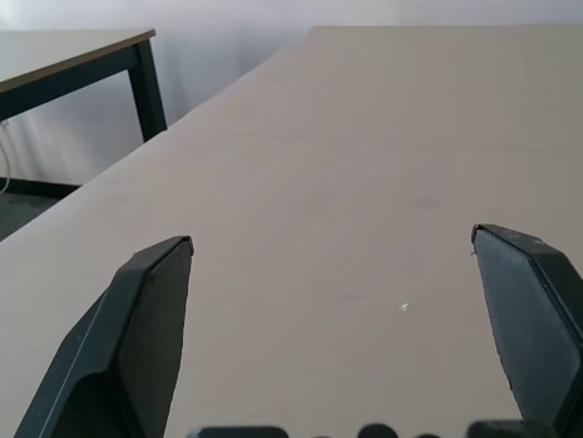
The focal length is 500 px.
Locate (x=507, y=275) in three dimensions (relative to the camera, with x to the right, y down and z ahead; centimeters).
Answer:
(4.6, 1.2, 10.4)

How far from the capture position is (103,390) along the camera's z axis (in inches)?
3.11

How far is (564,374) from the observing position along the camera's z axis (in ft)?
0.259

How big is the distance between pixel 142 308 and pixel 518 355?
7.4cm

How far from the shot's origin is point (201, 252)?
0.338 metres

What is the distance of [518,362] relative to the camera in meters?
0.096

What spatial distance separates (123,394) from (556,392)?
0.238 feet

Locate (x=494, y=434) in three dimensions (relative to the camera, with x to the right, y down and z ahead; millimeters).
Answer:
(26, 27, 61)

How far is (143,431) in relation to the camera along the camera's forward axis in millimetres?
86

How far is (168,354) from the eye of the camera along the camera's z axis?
10.5 centimetres

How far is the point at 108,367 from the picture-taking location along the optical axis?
78mm

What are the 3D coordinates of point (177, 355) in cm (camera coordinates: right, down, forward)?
(-2.6, 3.1, 11.1)

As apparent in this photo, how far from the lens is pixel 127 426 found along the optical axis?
0.084 meters

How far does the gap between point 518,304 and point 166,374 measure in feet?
0.241

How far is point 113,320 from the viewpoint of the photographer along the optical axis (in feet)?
0.287

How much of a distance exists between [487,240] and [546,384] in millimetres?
39

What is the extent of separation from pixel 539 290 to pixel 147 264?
78 millimetres
